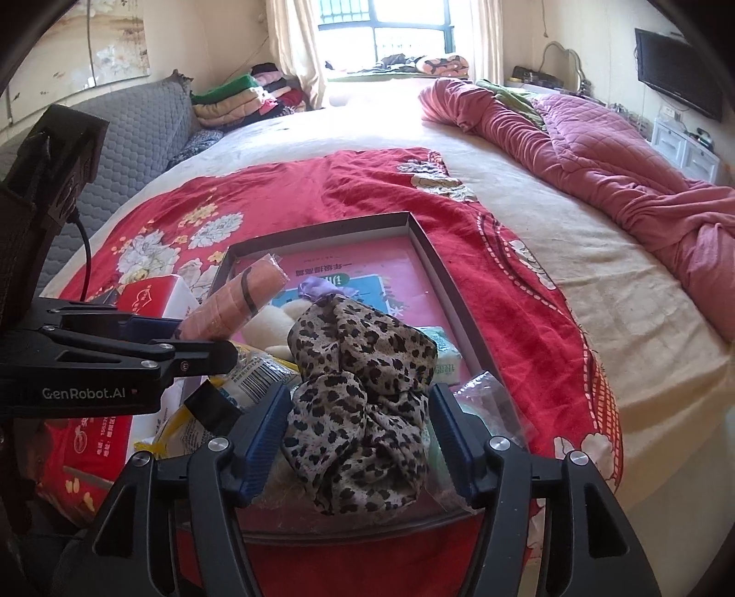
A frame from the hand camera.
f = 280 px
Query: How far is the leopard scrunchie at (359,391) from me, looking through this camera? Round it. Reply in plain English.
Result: The camera is 0.12 metres from the leopard scrunchie at (359,391).
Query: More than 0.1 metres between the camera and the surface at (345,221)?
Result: yes
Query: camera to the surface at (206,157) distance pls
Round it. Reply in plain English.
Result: It's roughly 0.92 metres from the lens.
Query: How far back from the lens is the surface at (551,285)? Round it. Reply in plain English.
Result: Its depth is about 0.25 metres.
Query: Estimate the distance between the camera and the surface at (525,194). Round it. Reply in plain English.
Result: 0.43 metres, roughly.
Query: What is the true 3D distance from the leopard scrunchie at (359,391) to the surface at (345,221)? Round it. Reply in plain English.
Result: Roughly 0.25 metres in a straight line.
